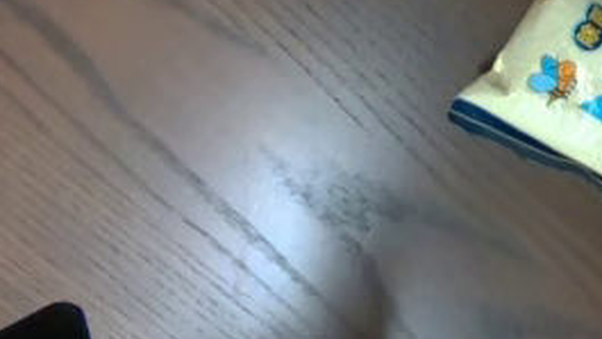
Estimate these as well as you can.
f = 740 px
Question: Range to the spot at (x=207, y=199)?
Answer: Approximately 0.355 meters.

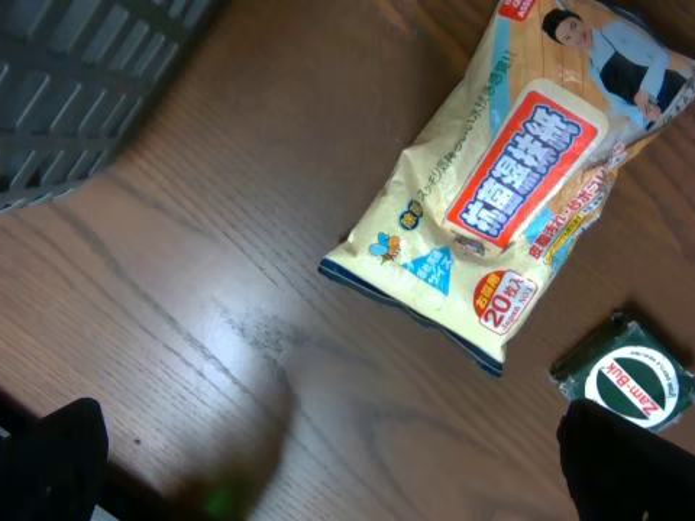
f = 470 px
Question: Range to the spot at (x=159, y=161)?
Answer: Approximately 0.312 meters.

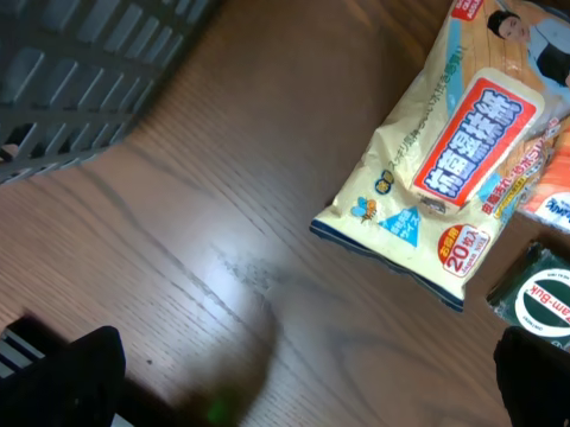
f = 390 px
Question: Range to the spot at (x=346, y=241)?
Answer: Approximately 0.290 meters.

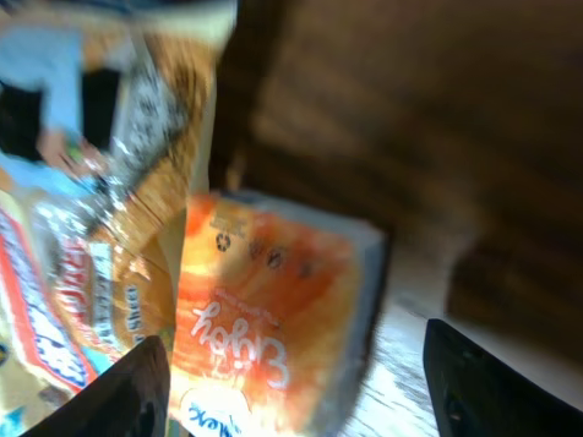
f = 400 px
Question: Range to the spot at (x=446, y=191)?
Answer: Approximately 0.101 meters.

